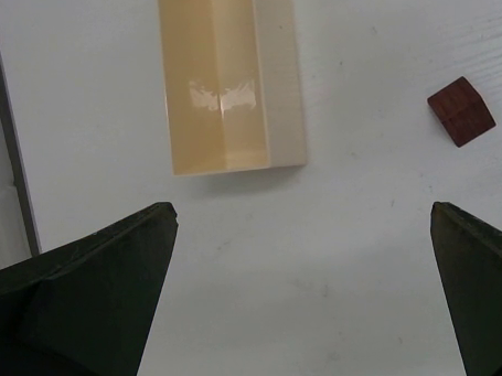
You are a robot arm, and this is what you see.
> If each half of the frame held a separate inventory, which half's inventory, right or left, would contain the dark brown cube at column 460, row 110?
right
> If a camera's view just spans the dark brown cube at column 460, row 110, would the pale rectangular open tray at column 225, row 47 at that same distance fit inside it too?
no
